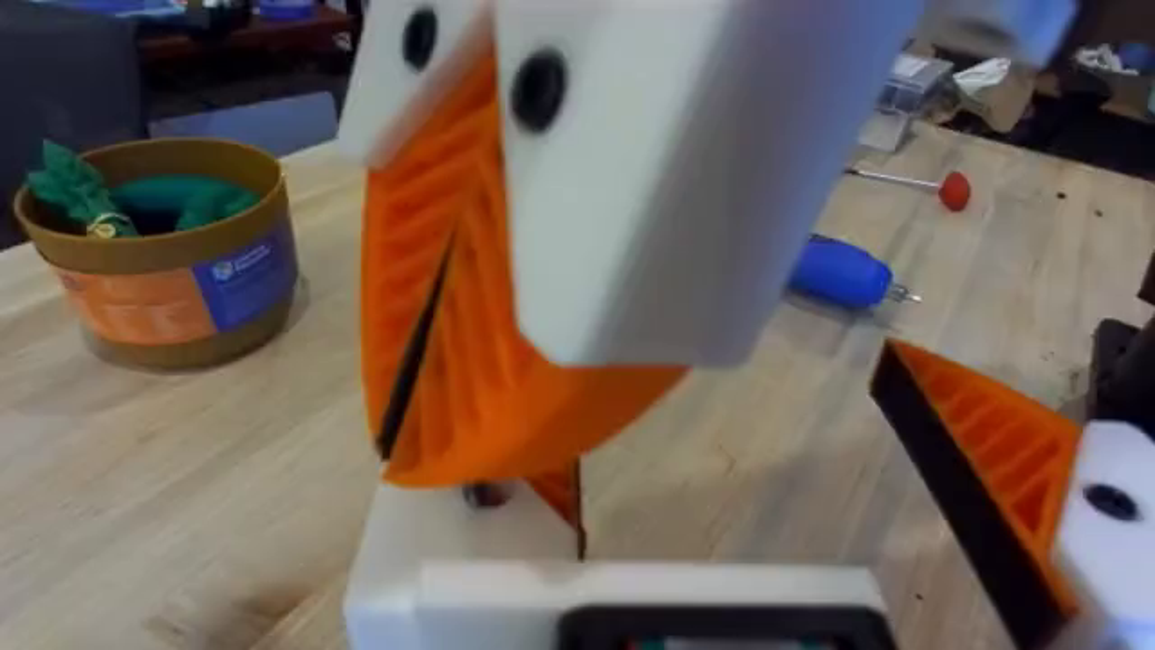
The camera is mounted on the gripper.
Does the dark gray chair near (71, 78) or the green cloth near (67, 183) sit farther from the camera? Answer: the dark gray chair
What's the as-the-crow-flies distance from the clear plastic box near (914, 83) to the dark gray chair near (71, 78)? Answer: 118.4 cm
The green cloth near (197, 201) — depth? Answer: 40.1 cm
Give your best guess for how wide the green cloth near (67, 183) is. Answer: 3.0 cm
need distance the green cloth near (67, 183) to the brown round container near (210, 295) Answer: 10.1 cm
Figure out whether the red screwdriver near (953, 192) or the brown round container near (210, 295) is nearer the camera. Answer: the brown round container
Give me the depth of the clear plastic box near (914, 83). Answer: 72.5 cm
